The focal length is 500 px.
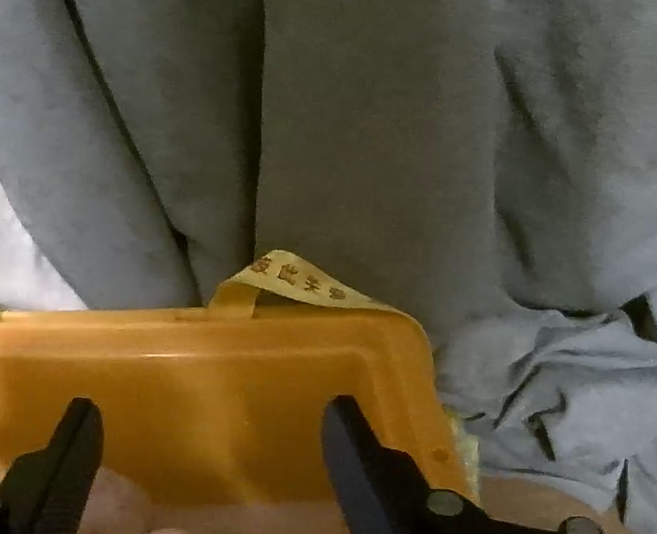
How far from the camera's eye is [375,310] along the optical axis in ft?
0.76

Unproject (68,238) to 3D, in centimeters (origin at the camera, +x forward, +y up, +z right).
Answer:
(24.3, 1.6, -14.0)

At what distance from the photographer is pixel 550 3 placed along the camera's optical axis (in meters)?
0.22

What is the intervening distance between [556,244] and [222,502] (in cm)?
26.3

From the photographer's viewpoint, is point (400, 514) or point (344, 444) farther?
point (344, 444)

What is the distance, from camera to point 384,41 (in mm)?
188

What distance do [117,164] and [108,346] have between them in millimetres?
90

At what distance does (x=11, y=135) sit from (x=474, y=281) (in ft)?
0.87

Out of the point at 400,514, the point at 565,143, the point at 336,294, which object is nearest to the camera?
the point at 400,514

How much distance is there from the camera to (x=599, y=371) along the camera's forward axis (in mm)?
293

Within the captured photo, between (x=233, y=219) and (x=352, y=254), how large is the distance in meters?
0.07

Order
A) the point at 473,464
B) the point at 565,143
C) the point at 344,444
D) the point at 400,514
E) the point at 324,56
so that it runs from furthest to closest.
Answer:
the point at 473,464, the point at 565,143, the point at 324,56, the point at 344,444, the point at 400,514

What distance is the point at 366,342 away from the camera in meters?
0.23

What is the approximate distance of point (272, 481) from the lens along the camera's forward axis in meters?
0.27

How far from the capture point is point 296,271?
220 millimetres

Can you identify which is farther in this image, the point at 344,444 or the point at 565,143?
the point at 565,143

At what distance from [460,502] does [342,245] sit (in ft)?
0.56

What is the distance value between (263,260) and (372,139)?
0.237 feet

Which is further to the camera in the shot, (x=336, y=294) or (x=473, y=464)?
(x=473, y=464)

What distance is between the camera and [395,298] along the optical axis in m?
0.27

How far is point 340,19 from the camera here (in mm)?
184

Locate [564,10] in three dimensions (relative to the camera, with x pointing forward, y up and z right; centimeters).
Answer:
(20.9, 12.7, 12.8)

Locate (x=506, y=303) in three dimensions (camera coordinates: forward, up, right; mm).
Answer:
(343, -25, 130)
